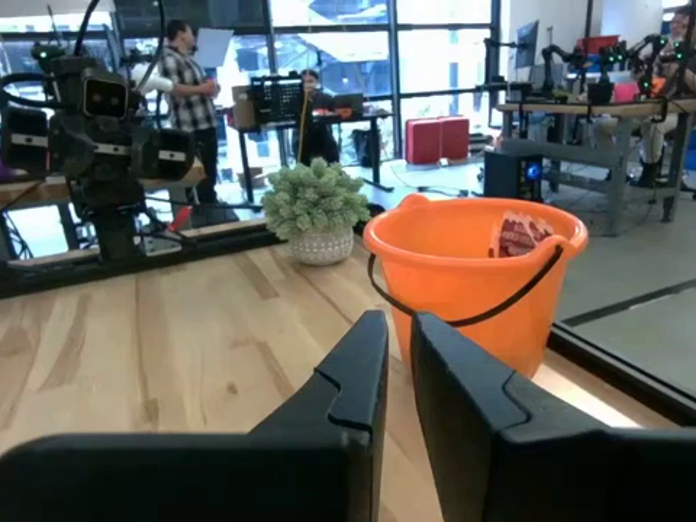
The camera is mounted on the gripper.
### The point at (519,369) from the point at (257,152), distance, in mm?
4701 millimetres

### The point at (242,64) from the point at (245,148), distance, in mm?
932 millimetres

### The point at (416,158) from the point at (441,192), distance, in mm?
1110 millimetres

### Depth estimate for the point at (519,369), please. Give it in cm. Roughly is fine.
35 centimetres

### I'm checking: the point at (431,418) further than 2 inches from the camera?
yes

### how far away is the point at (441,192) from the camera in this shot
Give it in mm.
4385 millimetres

